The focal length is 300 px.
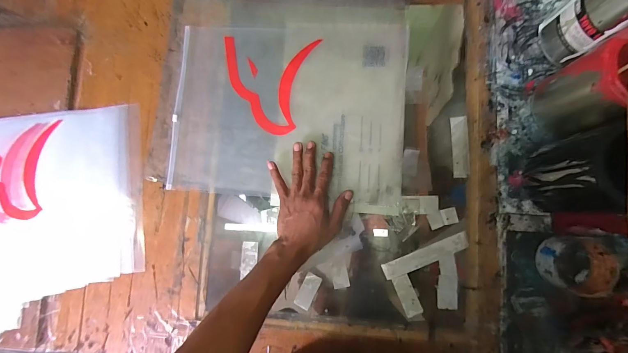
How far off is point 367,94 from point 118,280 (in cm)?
52.8

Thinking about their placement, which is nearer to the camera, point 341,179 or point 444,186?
point 341,179

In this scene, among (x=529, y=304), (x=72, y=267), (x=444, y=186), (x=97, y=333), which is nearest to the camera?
(x=529, y=304)

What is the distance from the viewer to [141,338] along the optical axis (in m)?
0.51

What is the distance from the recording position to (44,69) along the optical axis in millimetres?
572

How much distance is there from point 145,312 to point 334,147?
42.1cm

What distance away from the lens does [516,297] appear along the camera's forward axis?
460 mm

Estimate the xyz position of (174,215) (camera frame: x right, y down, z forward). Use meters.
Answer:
(-0.242, 0.068, 0.525)

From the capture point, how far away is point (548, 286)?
45.6 cm

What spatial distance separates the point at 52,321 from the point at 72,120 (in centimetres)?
34.7

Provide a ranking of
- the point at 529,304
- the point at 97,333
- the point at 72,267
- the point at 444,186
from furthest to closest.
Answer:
the point at 72,267
the point at 444,186
the point at 97,333
the point at 529,304

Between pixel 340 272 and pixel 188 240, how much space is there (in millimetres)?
265

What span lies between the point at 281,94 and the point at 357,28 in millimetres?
172

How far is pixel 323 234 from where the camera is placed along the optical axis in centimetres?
46.1

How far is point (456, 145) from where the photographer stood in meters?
0.49

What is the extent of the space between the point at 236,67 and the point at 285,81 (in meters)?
0.09

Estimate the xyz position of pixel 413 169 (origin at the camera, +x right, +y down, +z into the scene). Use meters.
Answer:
(0.162, -0.011, 0.493)

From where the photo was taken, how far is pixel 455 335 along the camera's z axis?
46.3cm

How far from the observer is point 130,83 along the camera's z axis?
1.806 ft

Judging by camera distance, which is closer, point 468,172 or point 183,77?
point 468,172

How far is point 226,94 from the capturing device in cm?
53.3

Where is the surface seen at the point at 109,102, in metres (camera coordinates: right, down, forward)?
(-0.368, -0.133, 0.547)

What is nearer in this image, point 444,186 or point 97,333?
point 97,333
